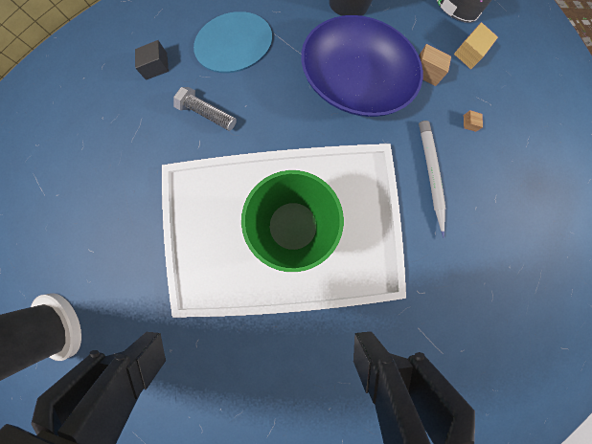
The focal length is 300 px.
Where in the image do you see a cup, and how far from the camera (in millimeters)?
(292, 221), 301 millimeters

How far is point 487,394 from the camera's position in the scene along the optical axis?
294mm

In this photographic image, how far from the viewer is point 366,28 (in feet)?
0.982

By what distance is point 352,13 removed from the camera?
1.035 ft

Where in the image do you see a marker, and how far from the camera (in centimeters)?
(433, 172), 30.0 centimeters

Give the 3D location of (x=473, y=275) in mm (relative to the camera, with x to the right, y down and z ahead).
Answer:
(207, 62, 304)

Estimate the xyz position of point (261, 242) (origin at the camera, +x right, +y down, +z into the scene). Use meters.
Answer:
(-0.028, 0.017, 0.248)

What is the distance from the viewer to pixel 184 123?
0.314 meters

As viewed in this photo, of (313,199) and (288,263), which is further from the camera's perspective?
(313,199)

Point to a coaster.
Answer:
[233, 42]

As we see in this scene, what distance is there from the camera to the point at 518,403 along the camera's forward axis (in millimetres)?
292

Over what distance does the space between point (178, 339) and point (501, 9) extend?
68.7cm

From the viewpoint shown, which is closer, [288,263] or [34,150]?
[288,263]

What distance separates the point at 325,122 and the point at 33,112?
0.445 meters

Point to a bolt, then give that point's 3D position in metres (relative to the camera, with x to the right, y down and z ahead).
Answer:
(202, 108), at (-0.101, -0.122, 0.297)

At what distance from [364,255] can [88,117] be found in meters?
0.388

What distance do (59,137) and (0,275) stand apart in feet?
0.793

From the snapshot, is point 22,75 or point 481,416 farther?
point 22,75

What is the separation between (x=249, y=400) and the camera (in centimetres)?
29.5

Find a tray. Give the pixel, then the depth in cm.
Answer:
(248, 285), 30.0 cm

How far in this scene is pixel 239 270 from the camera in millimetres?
301

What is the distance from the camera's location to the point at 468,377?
0.296 meters

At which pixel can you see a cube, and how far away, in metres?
(472,121), 0.298 metres
